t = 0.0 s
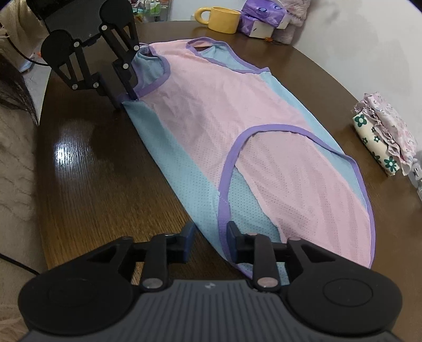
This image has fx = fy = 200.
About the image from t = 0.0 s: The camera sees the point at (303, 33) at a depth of 42.1 centimeters.
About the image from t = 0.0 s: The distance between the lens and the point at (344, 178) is 21.2 centimeters.
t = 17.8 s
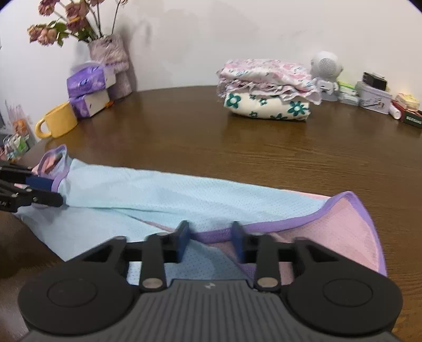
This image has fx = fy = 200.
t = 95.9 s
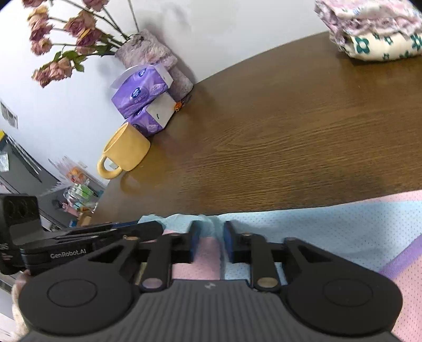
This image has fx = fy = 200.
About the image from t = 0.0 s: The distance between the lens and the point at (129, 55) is 18.1 centimeters.
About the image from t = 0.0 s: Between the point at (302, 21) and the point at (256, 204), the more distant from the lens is the point at (302, 21).
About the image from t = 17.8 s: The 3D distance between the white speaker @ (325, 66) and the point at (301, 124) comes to 30.1 centimeters.
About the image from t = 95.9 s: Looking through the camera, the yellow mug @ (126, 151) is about 39.6 centimeters away.
